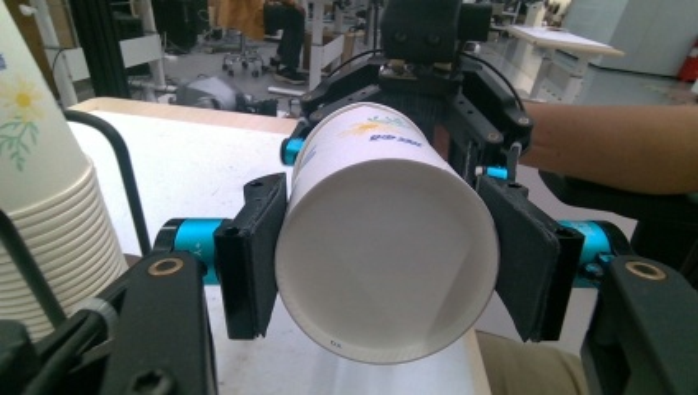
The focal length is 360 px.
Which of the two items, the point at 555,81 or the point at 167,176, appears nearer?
the point at 167,176

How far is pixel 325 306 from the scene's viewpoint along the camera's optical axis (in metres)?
0.090

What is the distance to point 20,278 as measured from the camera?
0.167 m

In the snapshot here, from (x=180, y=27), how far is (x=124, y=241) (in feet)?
12.099

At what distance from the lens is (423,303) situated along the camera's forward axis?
0.297 feet

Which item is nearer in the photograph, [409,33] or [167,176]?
[409,33]

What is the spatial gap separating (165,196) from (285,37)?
295.3cm

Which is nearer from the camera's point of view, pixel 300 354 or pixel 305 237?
pixel 305 237

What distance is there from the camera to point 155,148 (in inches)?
17.66

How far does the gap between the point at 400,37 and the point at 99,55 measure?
4.429ft

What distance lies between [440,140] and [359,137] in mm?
153

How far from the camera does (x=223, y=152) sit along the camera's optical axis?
1.518ft

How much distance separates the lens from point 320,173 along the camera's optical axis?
0.286 feet

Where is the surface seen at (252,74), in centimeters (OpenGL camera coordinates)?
(-86.0, 109.2, -317.6)

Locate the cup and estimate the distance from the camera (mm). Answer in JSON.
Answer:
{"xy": [387, 254], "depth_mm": 88}

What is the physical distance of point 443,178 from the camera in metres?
0.083

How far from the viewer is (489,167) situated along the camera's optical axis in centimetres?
17.5

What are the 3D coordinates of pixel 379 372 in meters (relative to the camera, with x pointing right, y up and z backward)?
(0.019, -0.111, -0.226)
